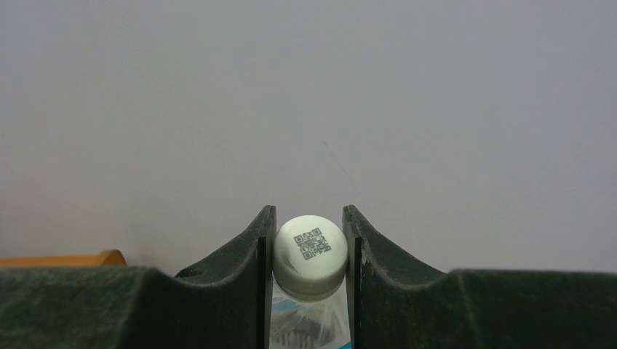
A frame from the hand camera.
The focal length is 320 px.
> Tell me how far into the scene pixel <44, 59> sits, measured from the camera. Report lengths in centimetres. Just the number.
25.4
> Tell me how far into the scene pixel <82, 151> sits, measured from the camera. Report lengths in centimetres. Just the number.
29.7
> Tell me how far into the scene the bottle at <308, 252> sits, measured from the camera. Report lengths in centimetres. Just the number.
12.1
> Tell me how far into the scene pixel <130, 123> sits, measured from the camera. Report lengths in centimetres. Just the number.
27.8
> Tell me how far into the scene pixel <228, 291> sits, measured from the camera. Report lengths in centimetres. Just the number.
6.3
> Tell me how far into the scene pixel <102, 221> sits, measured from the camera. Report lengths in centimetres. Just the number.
34.5
